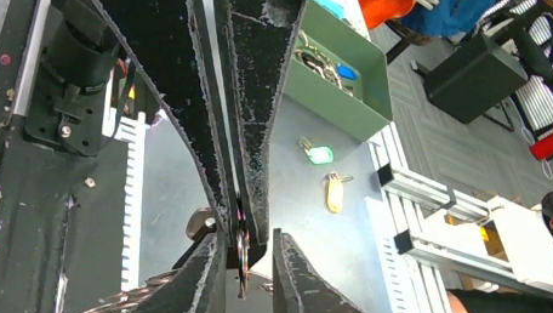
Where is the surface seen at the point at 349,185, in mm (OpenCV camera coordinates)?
(101, 40, 732)

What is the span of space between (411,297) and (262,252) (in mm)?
575

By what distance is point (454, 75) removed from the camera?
10.231 feet

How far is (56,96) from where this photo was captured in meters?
0.492

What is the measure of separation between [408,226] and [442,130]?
2427 mm

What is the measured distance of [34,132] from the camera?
0.458 meters

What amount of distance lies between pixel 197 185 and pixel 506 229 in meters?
0.569

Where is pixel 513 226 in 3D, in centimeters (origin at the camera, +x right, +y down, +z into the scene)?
(39.1, 11.6, 87.5)

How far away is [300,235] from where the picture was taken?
0.612 meters

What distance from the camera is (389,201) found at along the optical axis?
772mm

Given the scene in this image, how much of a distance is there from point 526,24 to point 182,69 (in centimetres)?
365.2

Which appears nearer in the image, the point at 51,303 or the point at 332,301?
the point at 332,301

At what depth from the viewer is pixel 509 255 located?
0.849 metres

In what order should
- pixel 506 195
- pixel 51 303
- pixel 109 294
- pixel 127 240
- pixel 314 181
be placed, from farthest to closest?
pixel 506 195, pixel 314 181, pixel 127 240, pixel 109 294, pixel 51 303

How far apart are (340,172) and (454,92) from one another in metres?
2.665

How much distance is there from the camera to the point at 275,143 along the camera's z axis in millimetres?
679

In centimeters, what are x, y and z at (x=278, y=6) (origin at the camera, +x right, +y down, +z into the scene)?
(0.0, -2.8, 10.0)

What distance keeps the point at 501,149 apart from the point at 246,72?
3.699 metres

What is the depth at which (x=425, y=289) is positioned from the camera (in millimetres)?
707

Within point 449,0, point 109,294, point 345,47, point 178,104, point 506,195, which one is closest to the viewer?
point 178,104

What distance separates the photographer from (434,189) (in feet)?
2.678

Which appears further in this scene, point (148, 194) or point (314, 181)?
point (314, 181)
